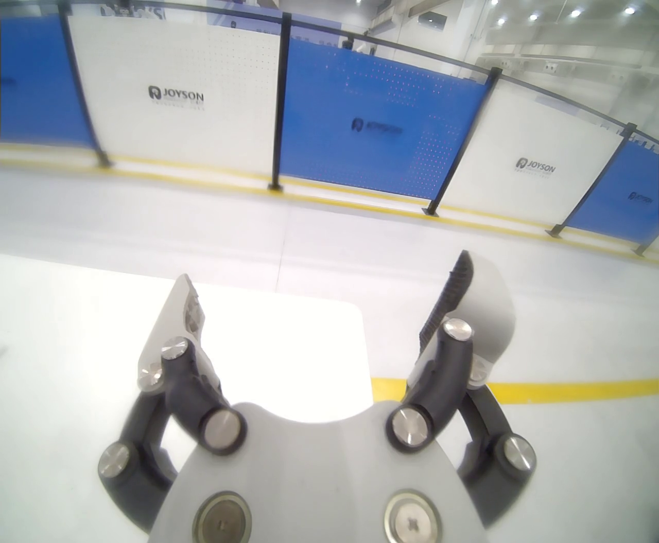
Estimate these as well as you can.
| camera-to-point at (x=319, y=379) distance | 37 cm. |
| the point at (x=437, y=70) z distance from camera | 166 cm. |
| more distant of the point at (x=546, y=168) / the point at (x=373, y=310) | The point at (x=546, y=168). |
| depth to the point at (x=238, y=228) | 161 cm. |
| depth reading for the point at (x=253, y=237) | 156 cm. |
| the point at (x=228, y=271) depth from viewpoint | 133 cm. |
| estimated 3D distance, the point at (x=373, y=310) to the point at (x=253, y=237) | 86 cm. |
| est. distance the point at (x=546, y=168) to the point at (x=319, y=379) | 283 cm. |
